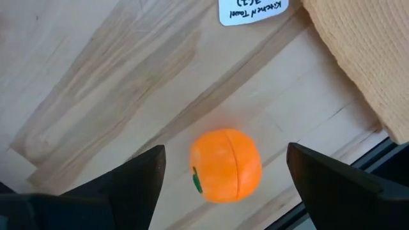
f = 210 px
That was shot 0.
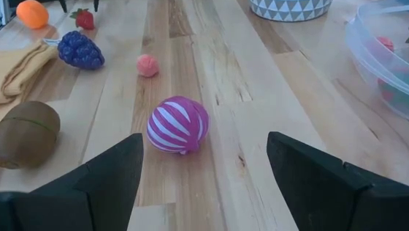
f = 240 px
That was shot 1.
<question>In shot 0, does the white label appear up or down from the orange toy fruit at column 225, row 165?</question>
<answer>Up</answer>
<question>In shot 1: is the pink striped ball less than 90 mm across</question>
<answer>Yes</answer>
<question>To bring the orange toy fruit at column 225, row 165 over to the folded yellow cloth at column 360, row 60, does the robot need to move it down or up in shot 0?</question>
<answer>Up</answer>
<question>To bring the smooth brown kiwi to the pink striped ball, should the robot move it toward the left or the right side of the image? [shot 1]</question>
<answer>Right</answer>
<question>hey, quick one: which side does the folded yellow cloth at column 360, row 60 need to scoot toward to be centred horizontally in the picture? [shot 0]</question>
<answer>Left</answer>
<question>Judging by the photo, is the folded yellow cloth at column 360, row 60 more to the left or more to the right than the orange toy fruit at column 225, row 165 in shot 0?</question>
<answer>Right</answer>
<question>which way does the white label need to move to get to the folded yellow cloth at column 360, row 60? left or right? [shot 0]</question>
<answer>Right</answer>
